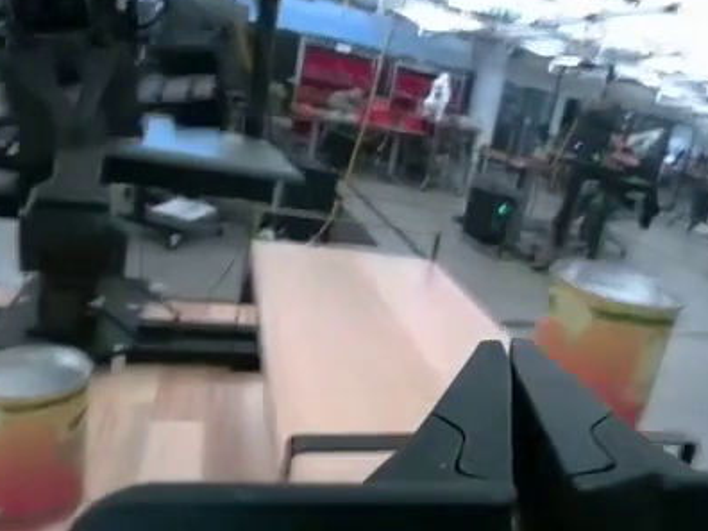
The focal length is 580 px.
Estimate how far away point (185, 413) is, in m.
0.53
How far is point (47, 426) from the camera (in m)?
0.36
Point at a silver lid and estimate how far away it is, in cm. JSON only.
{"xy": [34, 370], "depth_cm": 37.2}
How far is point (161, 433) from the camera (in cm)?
49.5
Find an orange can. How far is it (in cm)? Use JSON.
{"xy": [603, 329], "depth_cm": 27.1}
